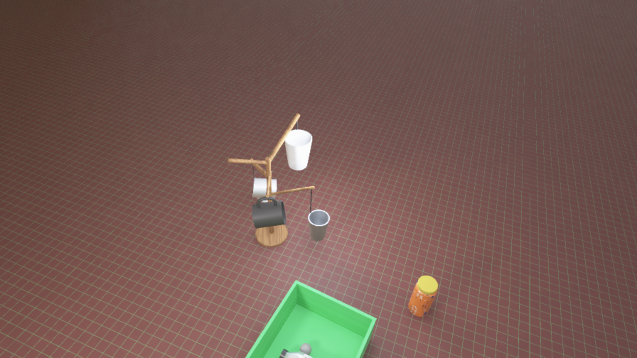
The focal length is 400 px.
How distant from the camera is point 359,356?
1056 millimetres

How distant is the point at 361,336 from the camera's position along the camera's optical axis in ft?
3.994

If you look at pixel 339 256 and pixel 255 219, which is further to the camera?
pixel 339 256

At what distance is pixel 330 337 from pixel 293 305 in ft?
0.491

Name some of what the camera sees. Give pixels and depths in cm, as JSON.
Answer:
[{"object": "jar", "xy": [423, 295], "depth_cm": 119.4}, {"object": "cup", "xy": [298, 153], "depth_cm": 129.4}, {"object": "mug", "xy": [268, 213], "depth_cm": 115.0}]

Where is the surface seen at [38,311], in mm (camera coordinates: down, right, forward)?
(404, -855, 1231)

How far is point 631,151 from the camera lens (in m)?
1.974

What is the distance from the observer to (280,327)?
1.211 metres

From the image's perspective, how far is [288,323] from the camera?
1.237m

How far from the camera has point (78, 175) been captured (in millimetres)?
1673

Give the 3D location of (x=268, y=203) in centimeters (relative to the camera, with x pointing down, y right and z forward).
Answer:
(7.1, -14.5, 117.0)

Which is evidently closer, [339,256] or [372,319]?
[372,319]

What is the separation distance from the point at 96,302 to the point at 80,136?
92.6 cm

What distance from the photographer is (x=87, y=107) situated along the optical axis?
2.035 m

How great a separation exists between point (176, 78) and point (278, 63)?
603mm

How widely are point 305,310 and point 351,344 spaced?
0.177 meters

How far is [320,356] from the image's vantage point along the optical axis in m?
1.166

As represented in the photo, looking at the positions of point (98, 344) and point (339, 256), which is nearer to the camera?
point (98, 344)
